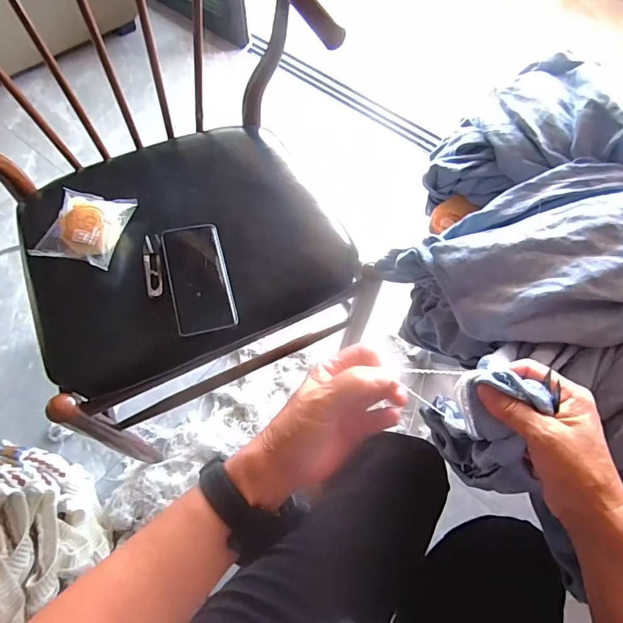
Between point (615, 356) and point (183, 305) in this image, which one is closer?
point (615, 356)

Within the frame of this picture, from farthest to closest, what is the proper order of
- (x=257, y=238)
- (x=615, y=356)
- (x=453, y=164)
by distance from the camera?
(x=257, y=238) → (x=453, y=164) → (x=615, y=356)

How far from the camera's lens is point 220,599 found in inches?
17.68

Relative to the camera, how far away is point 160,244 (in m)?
0.589

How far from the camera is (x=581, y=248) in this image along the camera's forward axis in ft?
1.289

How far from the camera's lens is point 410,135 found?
1133mm

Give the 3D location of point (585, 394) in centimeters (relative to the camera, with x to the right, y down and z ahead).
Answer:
(19.9, 6.1, 31.4)

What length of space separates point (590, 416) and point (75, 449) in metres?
0.899

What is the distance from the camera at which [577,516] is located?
290mm

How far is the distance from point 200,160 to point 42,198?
0.799 ft

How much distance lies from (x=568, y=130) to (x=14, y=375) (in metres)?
1.099

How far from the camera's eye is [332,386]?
1.016 ft

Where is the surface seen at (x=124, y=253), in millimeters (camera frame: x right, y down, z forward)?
(-260, -81, 599)

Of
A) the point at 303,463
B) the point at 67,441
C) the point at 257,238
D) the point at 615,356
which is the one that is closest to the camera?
the point at 303,463

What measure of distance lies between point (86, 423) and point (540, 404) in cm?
52.3

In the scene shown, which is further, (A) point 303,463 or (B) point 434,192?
(B) point 434,192

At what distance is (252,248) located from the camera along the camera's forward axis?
0.604 metres

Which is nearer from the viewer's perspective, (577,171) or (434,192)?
(577,171)

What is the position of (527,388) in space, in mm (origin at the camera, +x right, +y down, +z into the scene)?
(159, 57, 317)

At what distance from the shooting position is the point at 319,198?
1.143m

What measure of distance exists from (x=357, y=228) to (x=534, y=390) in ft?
2.974

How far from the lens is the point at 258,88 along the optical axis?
0.695 m

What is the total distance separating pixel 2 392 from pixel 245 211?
72.9 centimetres
